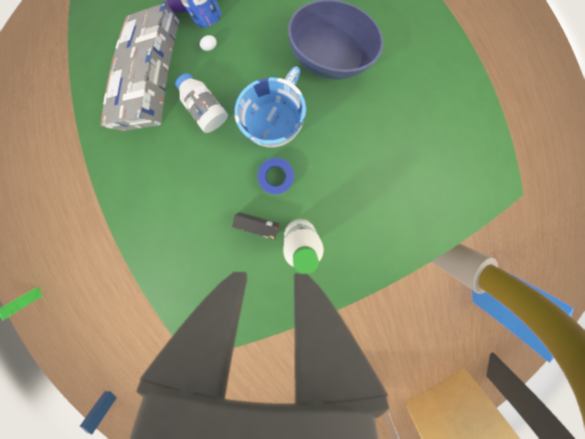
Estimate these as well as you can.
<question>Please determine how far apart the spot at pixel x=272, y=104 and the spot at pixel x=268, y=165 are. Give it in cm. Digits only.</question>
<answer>10.5</answer>
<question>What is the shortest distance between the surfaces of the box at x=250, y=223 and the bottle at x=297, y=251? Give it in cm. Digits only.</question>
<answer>1.2</answer>
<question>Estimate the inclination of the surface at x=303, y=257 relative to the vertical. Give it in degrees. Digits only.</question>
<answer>90</answer>
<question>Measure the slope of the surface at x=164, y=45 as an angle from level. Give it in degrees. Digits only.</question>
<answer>90</answer>
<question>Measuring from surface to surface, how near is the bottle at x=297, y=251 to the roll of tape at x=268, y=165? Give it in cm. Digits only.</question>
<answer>5.0</answer>
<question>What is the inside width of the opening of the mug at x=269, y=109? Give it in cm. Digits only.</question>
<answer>8.5</answer>
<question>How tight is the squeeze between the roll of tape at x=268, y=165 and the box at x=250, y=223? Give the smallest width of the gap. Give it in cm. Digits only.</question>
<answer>4.5</answer>
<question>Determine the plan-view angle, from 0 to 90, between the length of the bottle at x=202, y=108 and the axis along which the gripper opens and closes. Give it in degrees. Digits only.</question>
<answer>52</answer>
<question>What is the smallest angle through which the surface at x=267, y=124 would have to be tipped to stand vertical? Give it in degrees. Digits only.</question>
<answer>90</answer>
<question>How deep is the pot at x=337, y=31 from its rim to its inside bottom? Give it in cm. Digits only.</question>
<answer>6.1</answer>
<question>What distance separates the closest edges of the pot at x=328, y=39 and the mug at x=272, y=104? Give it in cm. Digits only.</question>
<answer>1.3</answer>
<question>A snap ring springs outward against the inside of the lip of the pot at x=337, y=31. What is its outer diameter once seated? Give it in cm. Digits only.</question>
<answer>14.1</answer>
